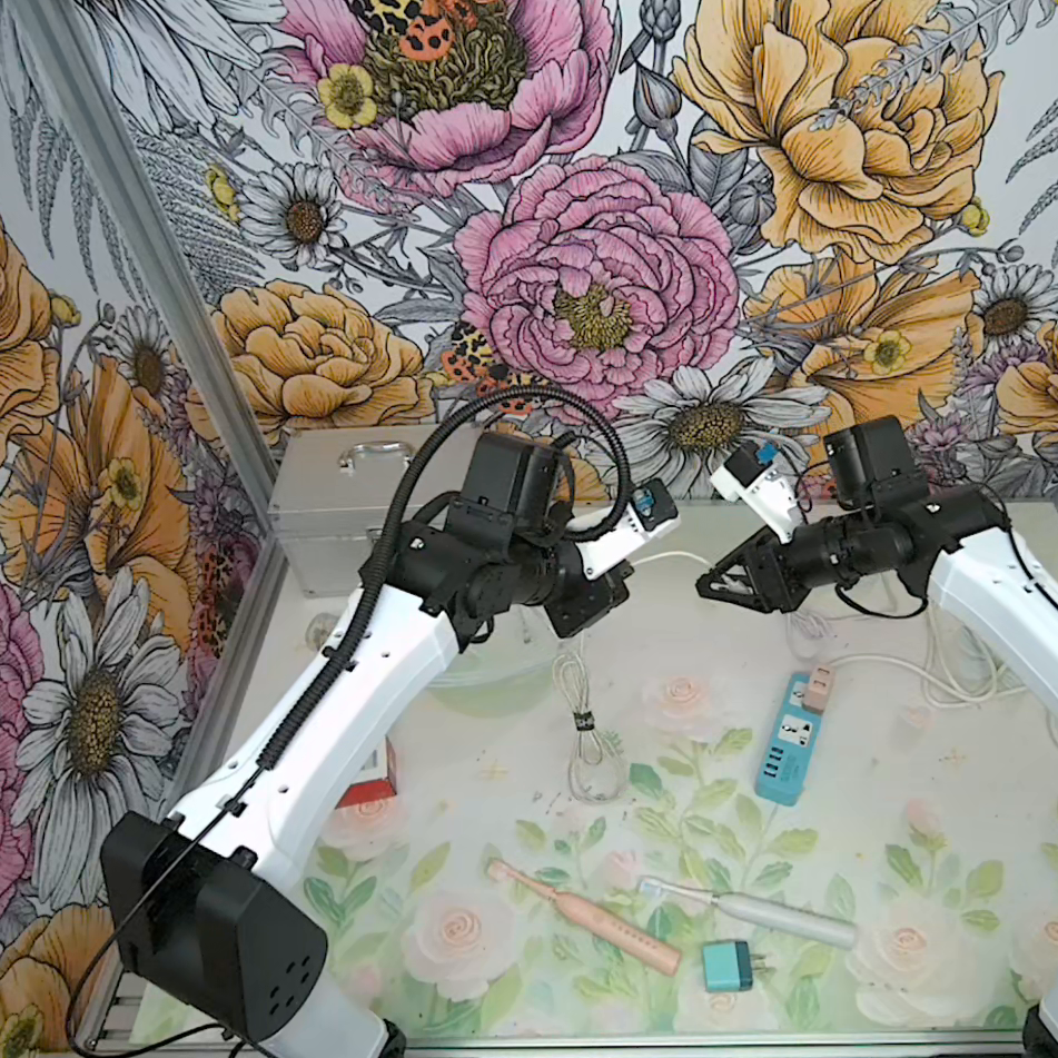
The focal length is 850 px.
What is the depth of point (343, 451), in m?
1.07
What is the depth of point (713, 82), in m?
0.85
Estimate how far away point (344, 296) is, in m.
1.01
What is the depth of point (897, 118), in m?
0.87
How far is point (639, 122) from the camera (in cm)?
87.2
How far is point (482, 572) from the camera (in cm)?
54.6
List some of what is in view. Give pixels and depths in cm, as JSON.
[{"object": "teal plug adapter", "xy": [728, 965], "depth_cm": 81.3}, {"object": "pink electric toothbrush", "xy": [644, 945], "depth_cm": 82.6}]
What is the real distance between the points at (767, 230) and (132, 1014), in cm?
104.2
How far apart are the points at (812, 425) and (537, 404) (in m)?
0.38
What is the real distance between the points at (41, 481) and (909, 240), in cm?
93.0
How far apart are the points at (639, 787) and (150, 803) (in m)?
0.56
